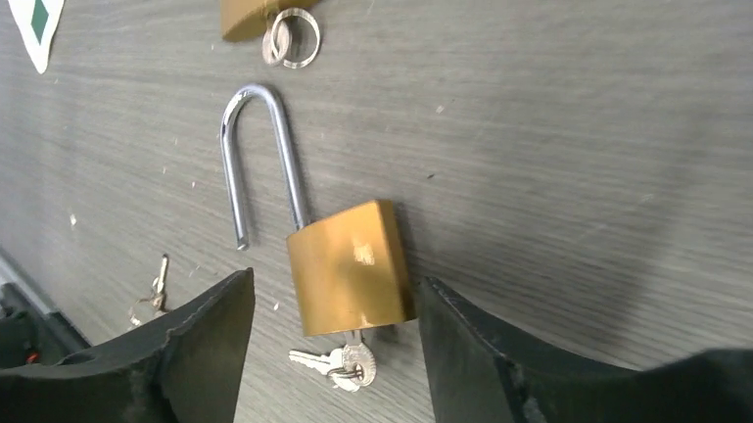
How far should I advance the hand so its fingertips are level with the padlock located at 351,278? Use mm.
around 7 millimetres
